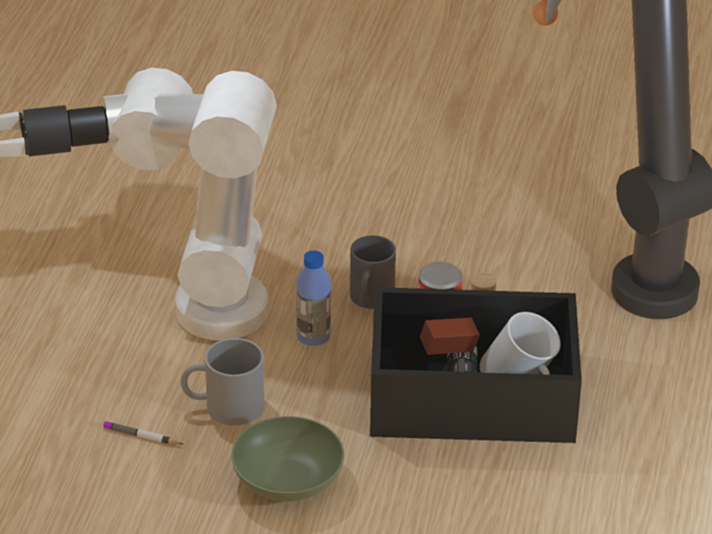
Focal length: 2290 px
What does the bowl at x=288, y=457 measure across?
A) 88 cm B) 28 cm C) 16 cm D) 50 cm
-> C
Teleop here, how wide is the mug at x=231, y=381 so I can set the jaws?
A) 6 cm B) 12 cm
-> B
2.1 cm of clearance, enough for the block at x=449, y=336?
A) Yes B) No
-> B
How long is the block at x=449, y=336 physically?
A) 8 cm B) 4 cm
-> A
